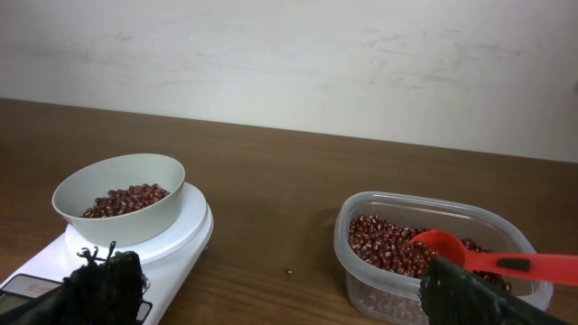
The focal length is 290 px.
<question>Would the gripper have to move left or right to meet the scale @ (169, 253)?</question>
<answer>left</answer>
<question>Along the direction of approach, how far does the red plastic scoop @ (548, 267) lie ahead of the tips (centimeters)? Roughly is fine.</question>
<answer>8 centimeters</answer>
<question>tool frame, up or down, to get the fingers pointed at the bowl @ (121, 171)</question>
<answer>down</answer>
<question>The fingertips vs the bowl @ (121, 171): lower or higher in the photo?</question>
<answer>lower</answer>
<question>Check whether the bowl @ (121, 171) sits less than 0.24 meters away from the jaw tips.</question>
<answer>no</answer>
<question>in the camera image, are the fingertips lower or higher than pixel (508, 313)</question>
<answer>higher</answer>
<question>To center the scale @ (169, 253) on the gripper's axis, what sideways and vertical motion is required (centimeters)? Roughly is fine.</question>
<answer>12 centimeters to the left, 13 centimeters down</answer>
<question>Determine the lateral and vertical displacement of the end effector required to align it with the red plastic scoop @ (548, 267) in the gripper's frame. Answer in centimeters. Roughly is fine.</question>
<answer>18 centimeters to the right, 8 centimeters down</answer>
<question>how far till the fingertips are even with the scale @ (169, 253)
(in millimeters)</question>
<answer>151 millimeters</answer>
